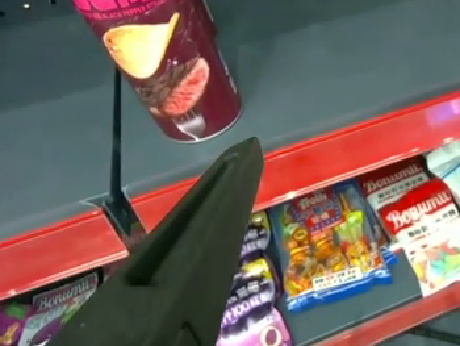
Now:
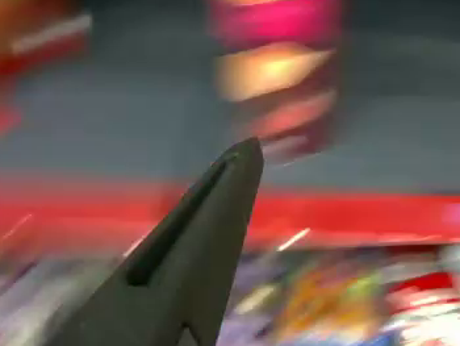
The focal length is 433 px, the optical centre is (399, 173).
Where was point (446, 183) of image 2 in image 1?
[382, 100]
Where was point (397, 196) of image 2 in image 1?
[337, 129]
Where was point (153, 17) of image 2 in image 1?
[30, 22]
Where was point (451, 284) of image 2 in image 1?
[439, 190]
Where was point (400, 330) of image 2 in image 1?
[407, 245]
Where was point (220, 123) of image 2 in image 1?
[138, 113]
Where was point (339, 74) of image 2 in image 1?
[247, 20]
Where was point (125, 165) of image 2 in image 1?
[55, 188]
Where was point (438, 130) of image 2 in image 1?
[363, 48]
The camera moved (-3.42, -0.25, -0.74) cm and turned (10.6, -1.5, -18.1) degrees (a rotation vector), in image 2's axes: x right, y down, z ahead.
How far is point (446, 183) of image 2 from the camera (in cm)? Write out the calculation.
In image 1: (382, 100)
Lens distortion: small
With the camera's turn undone = (382, 100) rotated by (-10.6, 1.5, 18.1) degrees = (404, 180)
Disparity in x = 404 - 446 = -42 px
Pixels from centre = 404 - 399 = 5 px
Depth = (focal length · move right - pixels from centre · move ahead) / disparity = (433 · (-3.42) - 5 · (-0.74)) / (-42) = (-1480.86 - (-3.7)) / (-42) = -1477.16 / (-42) = 35.2 cm
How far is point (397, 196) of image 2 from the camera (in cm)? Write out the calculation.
In image 1: (337, 129)
Lens distortion: small
With the camera's turn undone = (337, 129) rotated by (-10.6, 1.5, 18.1) degrees = (353, 193)
Disparity in x = 353 - 397 = -44 px
Pixels from centre = 353 - 399 = -46 px
Depth = (focal length · move right - pixels from centre · move ahead) / disparity = (433 · (-3.42) - (-46) · (-0.74)) / (-44) = (-1480.86 - 34.04) / (-44) = -1514.9 / (-44) = 34.4 cm
